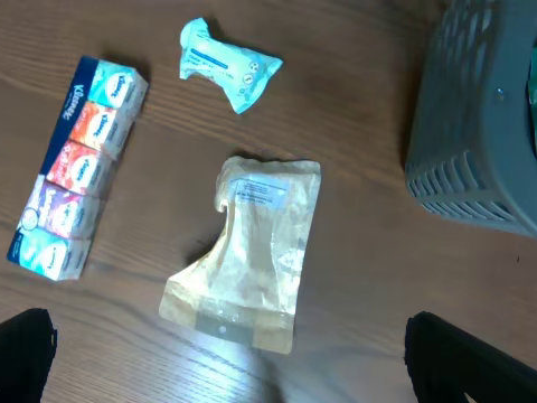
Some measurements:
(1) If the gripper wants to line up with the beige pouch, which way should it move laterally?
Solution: right
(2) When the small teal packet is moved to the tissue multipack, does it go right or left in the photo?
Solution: left
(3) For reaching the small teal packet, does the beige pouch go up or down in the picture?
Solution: up
